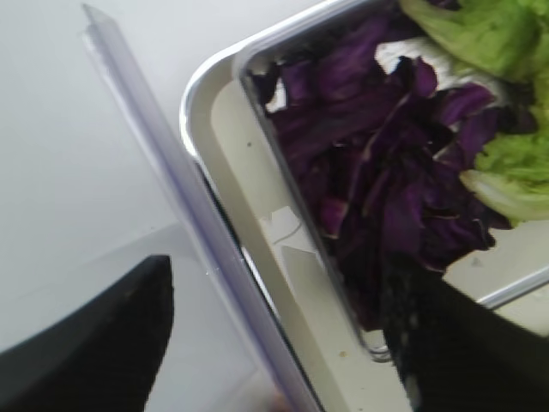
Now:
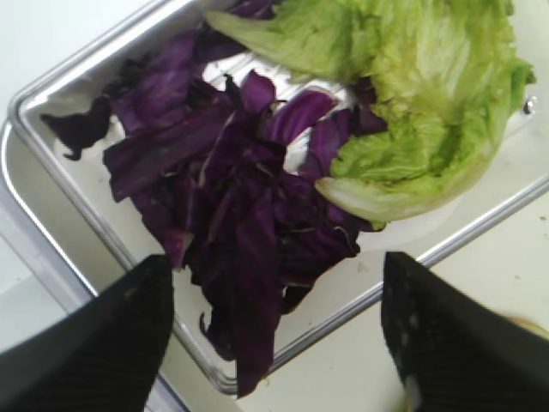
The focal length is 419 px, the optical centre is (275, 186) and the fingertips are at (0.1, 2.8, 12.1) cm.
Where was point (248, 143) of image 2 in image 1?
[408, 125]
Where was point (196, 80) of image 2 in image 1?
[372, 58]
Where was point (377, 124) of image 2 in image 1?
[530, 124]
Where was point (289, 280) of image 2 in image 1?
[425, 263]
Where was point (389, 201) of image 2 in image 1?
[529, 201]
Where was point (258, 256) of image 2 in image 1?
[403, 236]
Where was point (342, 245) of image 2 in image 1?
[475, 237]
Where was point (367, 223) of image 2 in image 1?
[503, 220]
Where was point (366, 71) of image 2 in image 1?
[544, 73]
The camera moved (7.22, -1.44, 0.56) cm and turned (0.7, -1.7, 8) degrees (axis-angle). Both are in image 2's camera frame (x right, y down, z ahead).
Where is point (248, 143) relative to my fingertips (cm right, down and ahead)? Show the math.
Match in image 1: (408, 125)
Lens distortion: small
Without the rotation = (408, 125) rotated by (-0.7, 1.7, -8) degrees = (412, 111)
Parallax in x = 412 − 248 = 164 px
Pixels from centre = 412 − 275 = 137 px
Depth = (focal length × move right − pixels from centre × move ahead) / parallax = (419 × 7.22 − 137 × 0.56) / 164 = (3025.18 − 76.72) / 164 = 2948.46 / 164 = 18.0 cm
Right of the camera = (x − centre x) × depth / focal length = (248 − 275) × 18.0 / 419 = -1.2 cm
Down from the camera = (y − centre y) × depth / focal length = (143 − 186) × 18.0 / 419 = -1.8 cm
From the fingertips = (right, down, depth) − fingertips = (-1.2, -1.8, 18.0) − (0.1, 2.8, 12.1) = (-1.3, -4.6, 5.9) cm
Between the fingers? no
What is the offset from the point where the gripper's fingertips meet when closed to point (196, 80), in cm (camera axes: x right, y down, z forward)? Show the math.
Match in image 1: (372, 58)
Lens distortion: small
Without the rotation = (372, 58) rotated by (-0.7, 1.7, -8) degrees = (366, 50)
Parallax in x = 366 − 196 = 170 px
Pixels from centre = 366 − 275 = 91 px
Depth = (focal length × move right − pixels from centre × move ahead) / parallax = (419 × 7.22 − 91 × 0.56) / 170 = (3025.18 − 50.96) / 170 = 2974.22 / 170 = 17.5 cm
Right of the camera = (x − centre x) × depth / focal length = (196 − 275) × 17.5 / 419 = -3.3 cm
Down from the camera = (y − centre y) × depth / focal length = (80 − 186) × 17.5 / 419 = -4.4 cm
From the fingertips = (right, down, depth) − fingertips = (-3.3, -4.4, 17.5) − (0.1, 2.8, 12.1) = (-3.4, -7.2, 5.4) cm
Between the fingers? no
